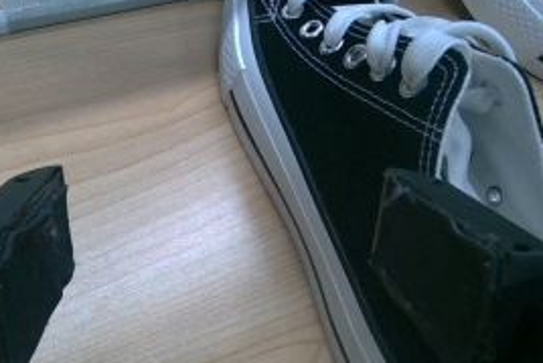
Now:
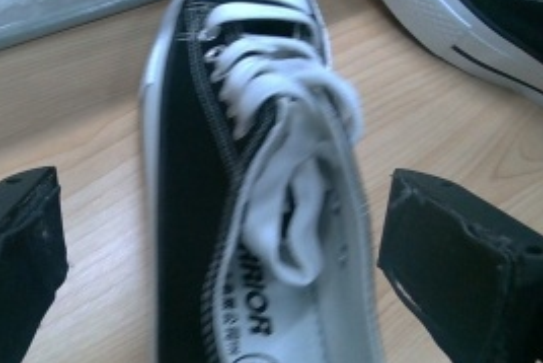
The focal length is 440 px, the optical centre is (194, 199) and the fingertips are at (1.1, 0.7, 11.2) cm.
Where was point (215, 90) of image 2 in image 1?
[335, 60]
